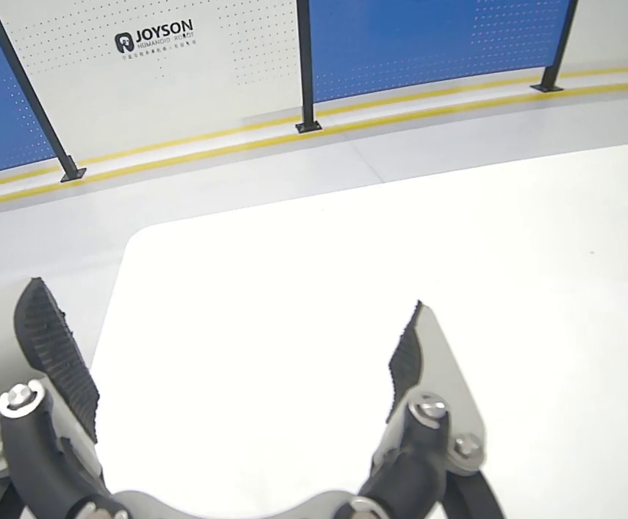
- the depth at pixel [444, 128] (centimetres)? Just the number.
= 208
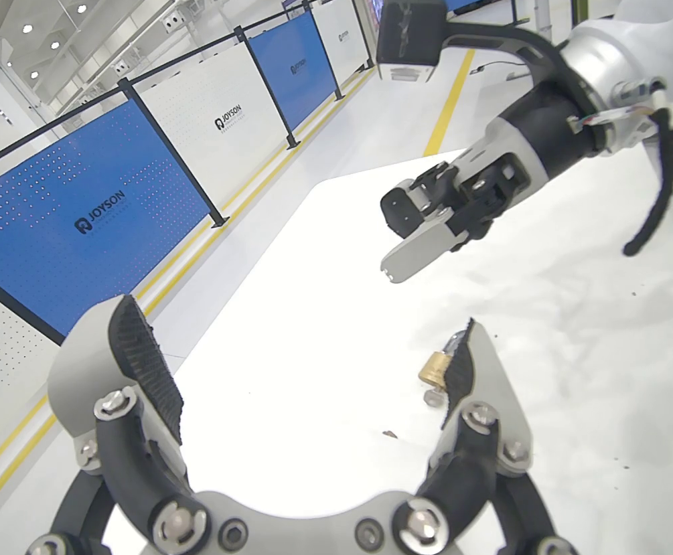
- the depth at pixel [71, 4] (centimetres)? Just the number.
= 392
